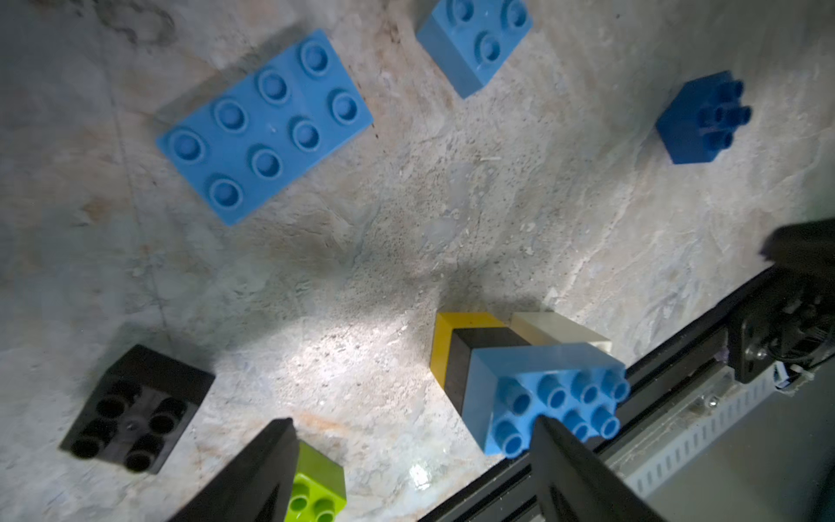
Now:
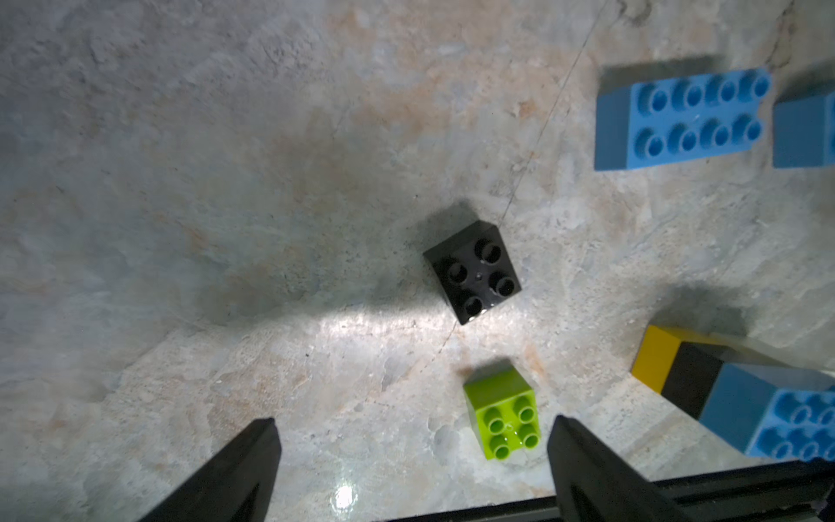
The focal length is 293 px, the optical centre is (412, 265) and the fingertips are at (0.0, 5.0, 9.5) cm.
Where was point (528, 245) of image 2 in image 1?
[221, 332]
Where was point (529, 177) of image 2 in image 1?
[163, 272]
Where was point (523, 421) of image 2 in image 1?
[319, 514]
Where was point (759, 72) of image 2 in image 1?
[307, 40]
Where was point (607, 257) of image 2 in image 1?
[328, 290]
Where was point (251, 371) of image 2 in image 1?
out of view
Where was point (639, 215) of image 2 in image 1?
[334, 231]
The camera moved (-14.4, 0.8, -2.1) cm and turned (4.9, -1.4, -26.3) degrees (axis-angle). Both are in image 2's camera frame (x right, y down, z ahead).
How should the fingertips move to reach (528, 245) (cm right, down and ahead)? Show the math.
Match in image 1: (221, 332)
Lens distortion: small
Corrected for the turn = (221, 332) rotated by (-4.9, 1.4, 26.3) degrees = (214, 266)
Disparity in x = 214 - 528 = -314 px
Pixels from centre = 214 - 412 = -198 px
Depth = (focal length · move right - pixels from centre · move ahead) / disparity = (293 · (-14.4) - (-198) · (-2.1)) / (-314) = (-4219.2 - 415.8) / (-314) = -4635 / (-314) = 14.8 cm
Right of the camera = (x - centre x) · depth / focal length = (528 - 412) · 14.8 / 293 = 5.9 cm
Down from the camera = (y - centre y) · depth / focal length = (245 - 265) · 14.8 / 293 = -1.0 cm
From the fingertips = (right, down, depth) - fingertips = (5.9, -1.0, 14.8) - (0.0, 5.0, 9.5) = (5.9, -6.0, 5.3) cm
Between the fingers? no
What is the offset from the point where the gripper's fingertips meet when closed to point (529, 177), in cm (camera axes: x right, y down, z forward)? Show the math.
Match in image 1: (163, 272)
Lens distortion: small
Corrected for the turn = (163, 272) rotated by (-4.9, 1.4, 26.3) degrees = (194, 189)
Disparity in x = 194 - 529 = -335 px
Pixels from centre = 194 - 412 = -218 px
Depth = (focal length · move right - pixels from centre · move ahead) / disparity = (293 · (-14.4) - (-218) · (-2.1)) / (-335) = (-4219.2 - 457.8) / (-335) = -4677 / (-335) = 14.0 cm
Right of the camera ≈ 5.6 cm
Down from the camera ≈ -3.9 cm
From the fingertips = (right, down, depth) - fingertips = (5.6, -3.9, 14.0) - (0.0, 5.0, 9.5) = (5.6, -8.9, 4.5) cm
Between the fingers? no
